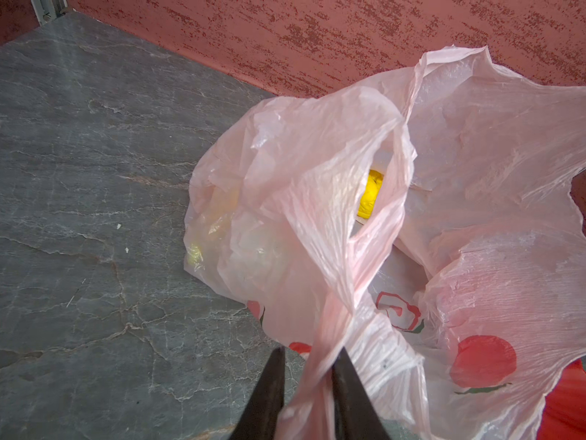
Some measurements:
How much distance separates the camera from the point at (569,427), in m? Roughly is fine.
0.28 meters
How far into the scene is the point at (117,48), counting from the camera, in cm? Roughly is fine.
44 centimeters
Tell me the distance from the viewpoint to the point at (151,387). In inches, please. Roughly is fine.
8 inches
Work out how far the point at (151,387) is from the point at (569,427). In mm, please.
468 millimeters
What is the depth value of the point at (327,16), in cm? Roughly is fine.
44 centimeters
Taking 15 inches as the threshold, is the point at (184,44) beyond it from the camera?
yes
